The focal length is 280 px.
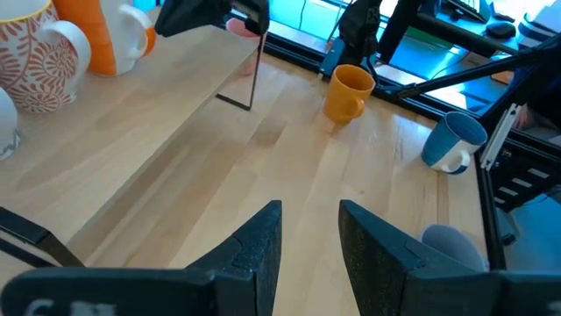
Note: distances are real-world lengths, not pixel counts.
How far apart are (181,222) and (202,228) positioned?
0.032 meters

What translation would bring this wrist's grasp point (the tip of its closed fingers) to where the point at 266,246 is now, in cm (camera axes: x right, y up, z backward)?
(-1.4, -0.2, 4.1)

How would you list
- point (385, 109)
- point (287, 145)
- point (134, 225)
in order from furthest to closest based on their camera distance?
point (385, 109) > point (287, 145) > point (134, 225)

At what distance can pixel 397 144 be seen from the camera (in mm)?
638

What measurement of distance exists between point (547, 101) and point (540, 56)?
111.4 centimetres

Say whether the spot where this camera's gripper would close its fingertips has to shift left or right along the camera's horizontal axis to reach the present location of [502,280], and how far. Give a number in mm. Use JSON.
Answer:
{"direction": "right", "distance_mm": 18}

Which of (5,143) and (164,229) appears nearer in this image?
(5,143)

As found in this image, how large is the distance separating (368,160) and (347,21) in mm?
318

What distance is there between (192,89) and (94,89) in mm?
116

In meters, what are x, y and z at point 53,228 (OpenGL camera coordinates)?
(-0.194, -0.057, -0.237)

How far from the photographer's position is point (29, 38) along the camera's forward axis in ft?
0.806

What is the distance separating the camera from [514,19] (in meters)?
1.077

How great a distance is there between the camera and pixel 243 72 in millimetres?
659

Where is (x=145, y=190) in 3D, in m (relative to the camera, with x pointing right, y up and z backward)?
(-0.214, -0.046, -0.437)

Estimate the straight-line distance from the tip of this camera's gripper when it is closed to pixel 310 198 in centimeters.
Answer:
39.1

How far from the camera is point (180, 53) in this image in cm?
42.7

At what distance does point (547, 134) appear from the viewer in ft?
4.422

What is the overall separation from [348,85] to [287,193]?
0.299 m

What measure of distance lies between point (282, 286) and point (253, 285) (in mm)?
367

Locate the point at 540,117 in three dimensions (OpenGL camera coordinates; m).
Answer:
(1.274, 0.218, -1.390)

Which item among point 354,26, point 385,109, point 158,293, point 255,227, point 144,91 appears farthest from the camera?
point 385,109

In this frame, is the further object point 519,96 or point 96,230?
point 519,96

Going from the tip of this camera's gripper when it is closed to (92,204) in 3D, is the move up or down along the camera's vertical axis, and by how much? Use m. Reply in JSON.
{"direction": "down", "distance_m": 0.021}

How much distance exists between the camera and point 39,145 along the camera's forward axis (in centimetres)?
28.1

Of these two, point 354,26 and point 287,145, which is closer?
point 287,145

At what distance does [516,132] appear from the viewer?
0.733 metres

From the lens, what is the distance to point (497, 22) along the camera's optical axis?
1.049 metres
